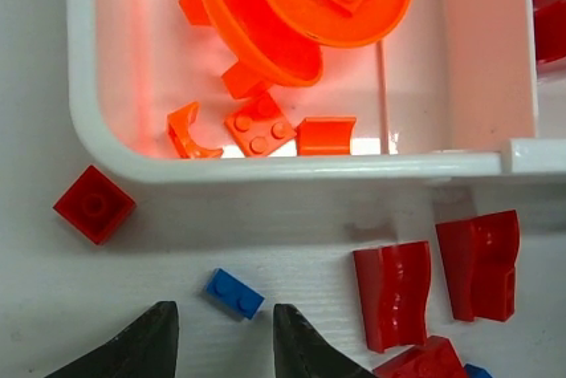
Which side of the small red lego brick located at (94, 204) is the inner side, facing the small red curved plastic brick located at (395, 273), in the image, left or right? Format: JSON
=> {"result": "right"}
Should a gripper that must stay clear of the small red lego brick located at (94, 204) avoid moving right from the small red curved plastic brick located at (395, 273), as seen by the camera? Format: JSON
=> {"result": "no"}
